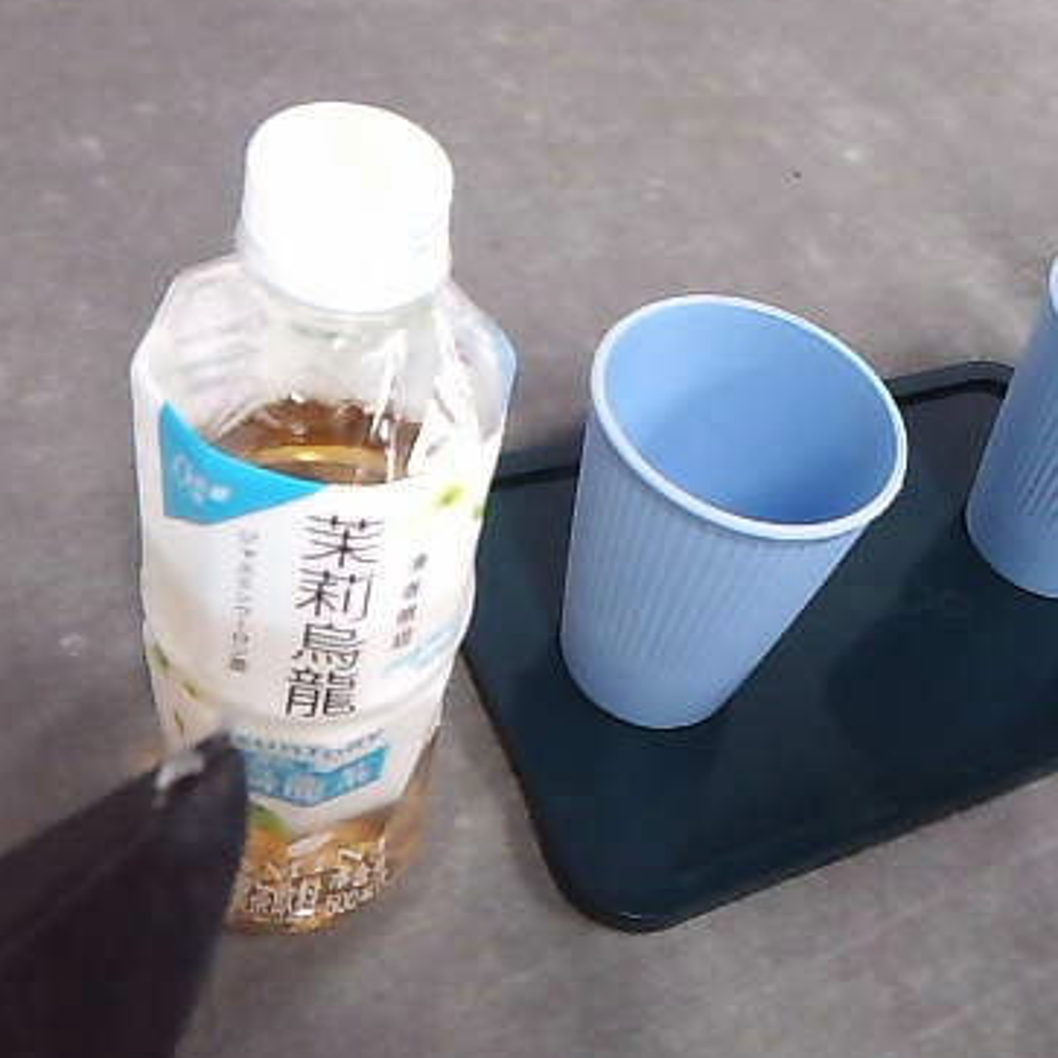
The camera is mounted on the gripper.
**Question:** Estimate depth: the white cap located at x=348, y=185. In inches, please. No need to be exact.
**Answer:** 8

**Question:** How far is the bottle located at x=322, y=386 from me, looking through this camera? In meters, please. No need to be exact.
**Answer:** 0.21

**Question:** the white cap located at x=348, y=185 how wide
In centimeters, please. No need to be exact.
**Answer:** 3

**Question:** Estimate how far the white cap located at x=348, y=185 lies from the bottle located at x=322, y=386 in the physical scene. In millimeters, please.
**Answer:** 33

